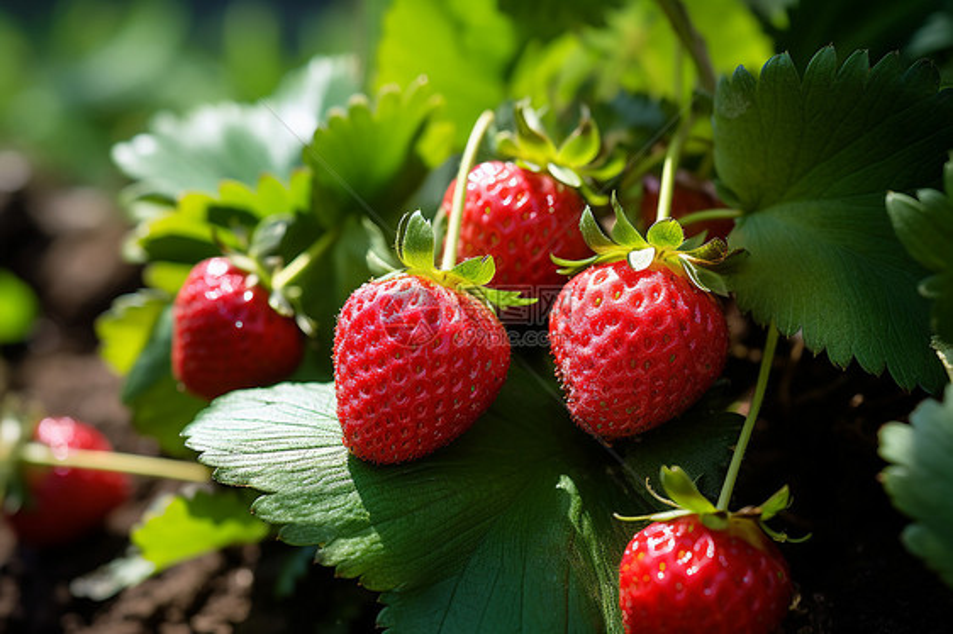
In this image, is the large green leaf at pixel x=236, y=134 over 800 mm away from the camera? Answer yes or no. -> no
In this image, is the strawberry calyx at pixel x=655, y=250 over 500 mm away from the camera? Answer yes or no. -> no
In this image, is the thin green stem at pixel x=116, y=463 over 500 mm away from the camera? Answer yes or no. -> no
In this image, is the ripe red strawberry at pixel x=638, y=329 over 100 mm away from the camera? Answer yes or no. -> yes
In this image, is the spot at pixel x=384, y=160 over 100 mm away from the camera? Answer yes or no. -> yes
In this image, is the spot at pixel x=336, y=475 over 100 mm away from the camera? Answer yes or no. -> yes
